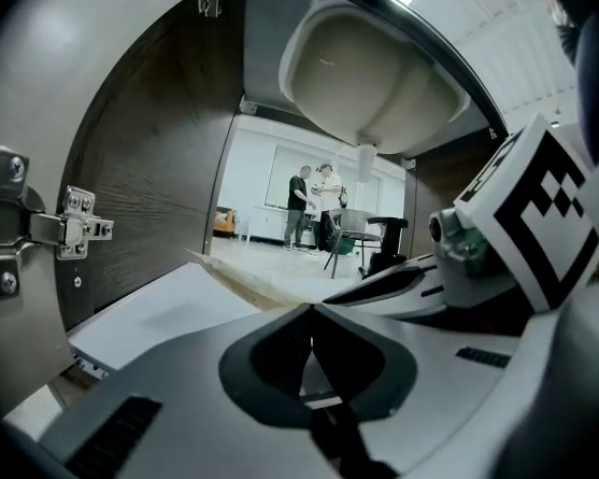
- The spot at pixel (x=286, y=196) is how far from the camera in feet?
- 13.0 feet
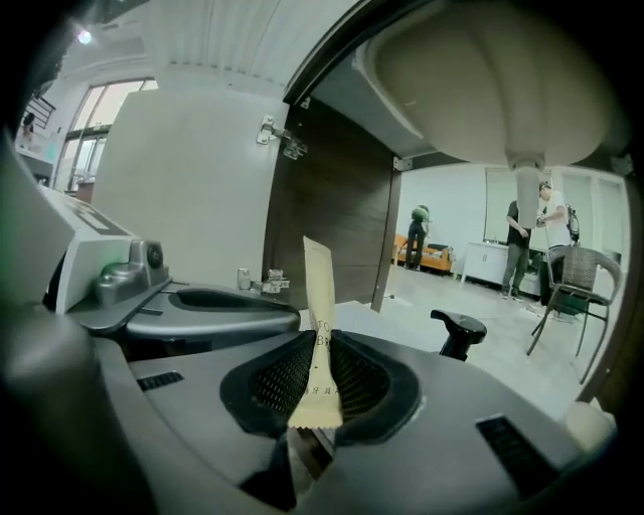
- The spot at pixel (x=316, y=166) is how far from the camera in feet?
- 1.0 feet
